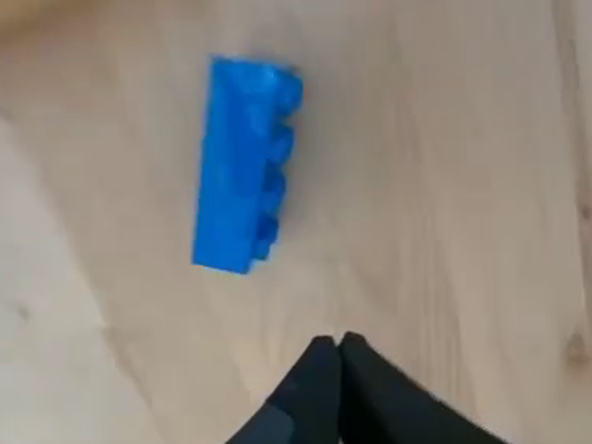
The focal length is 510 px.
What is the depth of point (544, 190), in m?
0.18
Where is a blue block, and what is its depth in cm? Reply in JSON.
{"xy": [256, 88], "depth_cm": 16.1}
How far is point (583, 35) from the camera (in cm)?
16.4
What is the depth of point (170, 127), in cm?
19.2
